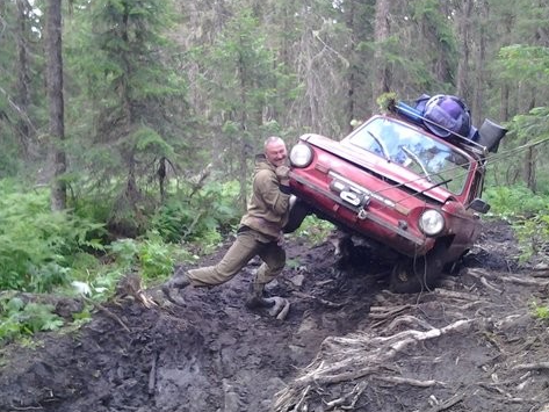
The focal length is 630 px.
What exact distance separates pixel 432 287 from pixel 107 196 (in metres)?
6.88

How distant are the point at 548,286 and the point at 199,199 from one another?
299 inches

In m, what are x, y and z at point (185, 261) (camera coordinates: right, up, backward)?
(-1.39, -0.87, -9.82)

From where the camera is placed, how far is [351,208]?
23.1ft

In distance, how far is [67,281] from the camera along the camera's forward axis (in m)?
7.86

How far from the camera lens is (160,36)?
11.7 meters

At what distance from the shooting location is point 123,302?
6643 mm

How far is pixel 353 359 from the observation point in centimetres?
554

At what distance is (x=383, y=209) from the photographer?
7.00 metres

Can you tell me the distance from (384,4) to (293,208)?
10315mm

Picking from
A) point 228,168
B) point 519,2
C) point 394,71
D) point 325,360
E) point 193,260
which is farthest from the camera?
point 519,2

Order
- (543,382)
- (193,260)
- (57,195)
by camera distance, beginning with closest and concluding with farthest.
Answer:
(543,382) < (193,260) < (57,195)

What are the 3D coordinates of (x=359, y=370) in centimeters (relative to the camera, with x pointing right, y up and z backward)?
(71, -139, -533)

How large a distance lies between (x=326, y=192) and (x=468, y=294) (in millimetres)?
1982

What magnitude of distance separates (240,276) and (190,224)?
3.43 metres

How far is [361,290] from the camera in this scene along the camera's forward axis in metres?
8.29

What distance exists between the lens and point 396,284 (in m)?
7.75

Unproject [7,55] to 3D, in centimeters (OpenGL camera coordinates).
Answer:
(-781, 441, -1819)

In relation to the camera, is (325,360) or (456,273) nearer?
(325,360)

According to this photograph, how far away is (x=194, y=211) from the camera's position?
41.1 feet

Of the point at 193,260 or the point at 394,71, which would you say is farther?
the point at 394,71

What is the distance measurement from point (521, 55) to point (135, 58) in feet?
24.5

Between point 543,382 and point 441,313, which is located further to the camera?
point 441,313
